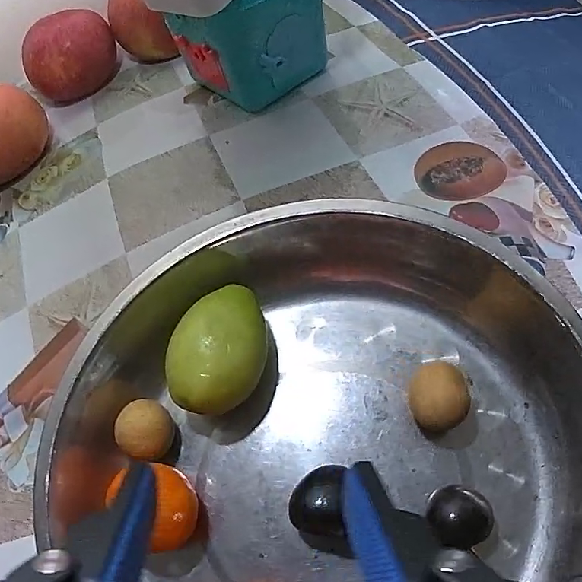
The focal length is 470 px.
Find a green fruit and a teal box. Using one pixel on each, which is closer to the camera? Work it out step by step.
Green fruit: at (217, 343), depth ≈ 17.4 cm
Teal box: at (264, 45), depth ≈ 20.9 cm
Depths: 17.4 < 20.9
Closer to the camera: green fruit
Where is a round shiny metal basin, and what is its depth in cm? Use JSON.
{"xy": [365, 292], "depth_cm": 19.8}
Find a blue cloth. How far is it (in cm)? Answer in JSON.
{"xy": [535, 31], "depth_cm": 23.7}
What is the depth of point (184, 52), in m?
0.242
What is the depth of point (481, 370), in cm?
17.8
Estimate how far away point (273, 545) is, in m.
0.176
